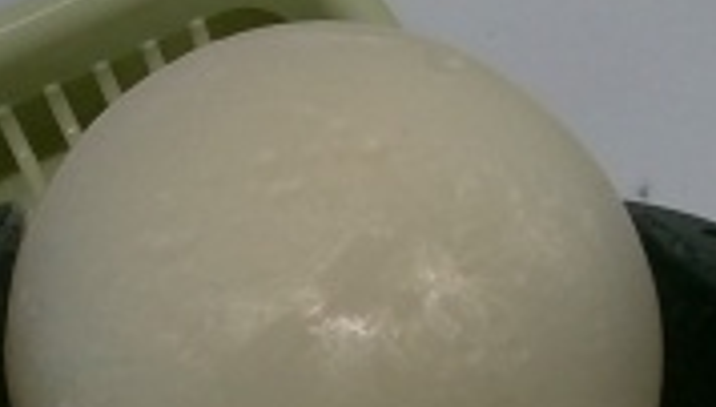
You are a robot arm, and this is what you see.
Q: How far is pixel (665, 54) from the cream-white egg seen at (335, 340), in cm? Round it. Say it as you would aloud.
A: Thirteen centimetres
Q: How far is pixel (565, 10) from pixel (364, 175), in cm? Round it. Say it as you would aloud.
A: Eleven centimetres
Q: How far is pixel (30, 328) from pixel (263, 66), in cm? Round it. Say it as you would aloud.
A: Three centimetres
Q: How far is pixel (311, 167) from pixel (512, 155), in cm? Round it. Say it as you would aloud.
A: Two centimetres
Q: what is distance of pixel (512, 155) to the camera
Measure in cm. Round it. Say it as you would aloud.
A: Eight centimetres
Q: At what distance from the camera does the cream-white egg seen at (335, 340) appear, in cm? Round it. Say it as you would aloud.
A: Seven centimetres
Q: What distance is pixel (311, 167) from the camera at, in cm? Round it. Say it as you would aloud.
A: Eight centimetres
